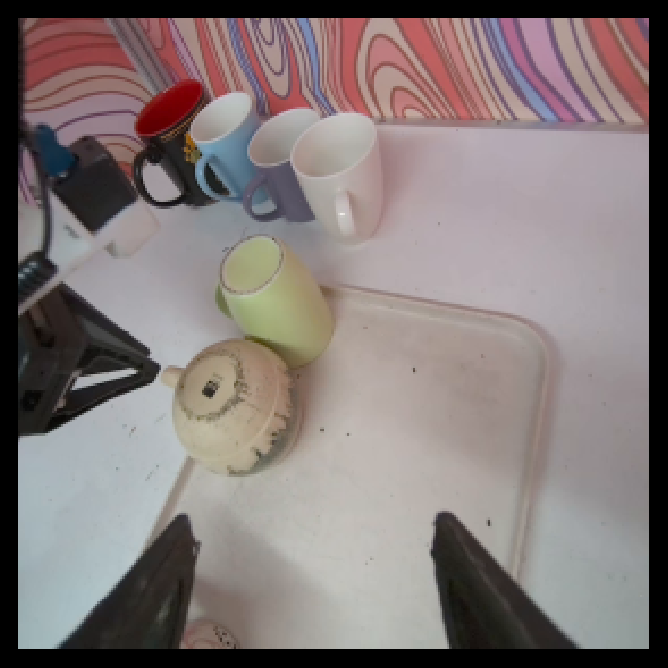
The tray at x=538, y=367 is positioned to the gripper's right.
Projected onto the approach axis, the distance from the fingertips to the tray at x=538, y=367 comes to 17.1 cm.
